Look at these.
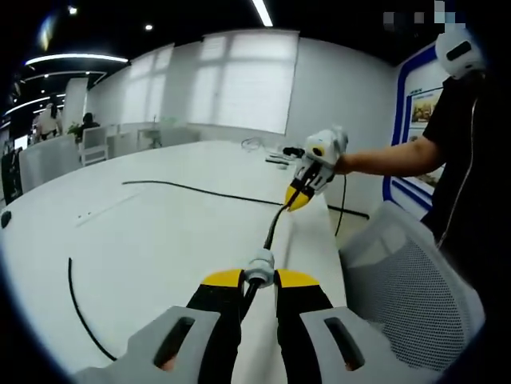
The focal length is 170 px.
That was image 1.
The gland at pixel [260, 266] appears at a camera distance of 113 mm.
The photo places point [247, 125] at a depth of 2411 mm.
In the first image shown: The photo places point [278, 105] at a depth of 2210 mm.
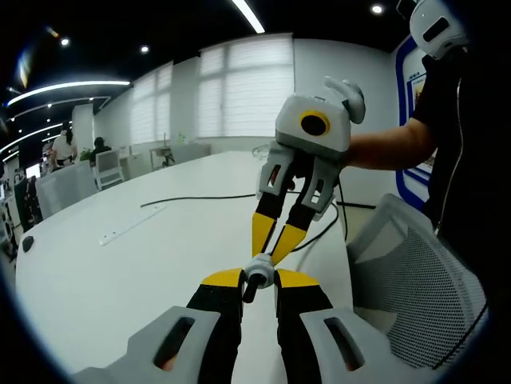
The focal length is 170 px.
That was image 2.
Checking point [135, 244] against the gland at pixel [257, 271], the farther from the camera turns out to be point [135, 244].
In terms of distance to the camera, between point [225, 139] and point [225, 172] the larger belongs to point [225, 139].
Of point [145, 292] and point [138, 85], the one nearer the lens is point [145, 292].
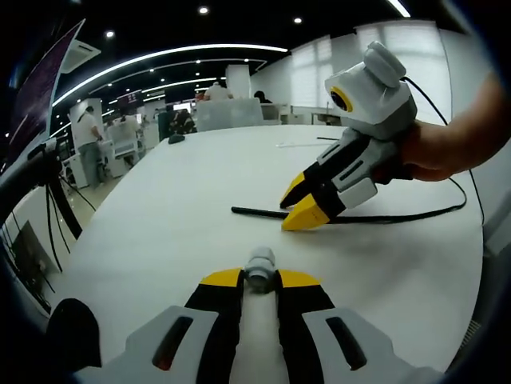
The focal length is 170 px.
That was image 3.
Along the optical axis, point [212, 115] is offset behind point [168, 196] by 765 mm.
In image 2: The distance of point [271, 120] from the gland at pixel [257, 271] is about 2533 mm.
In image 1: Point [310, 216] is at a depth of 489 mm.
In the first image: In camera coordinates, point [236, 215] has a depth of 438 mm.
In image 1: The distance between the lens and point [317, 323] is 48 mm.
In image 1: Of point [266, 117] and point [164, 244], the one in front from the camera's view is point [164, 244].
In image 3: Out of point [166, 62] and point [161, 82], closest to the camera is point [166, 62].
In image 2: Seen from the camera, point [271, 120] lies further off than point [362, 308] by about 2161 mm.
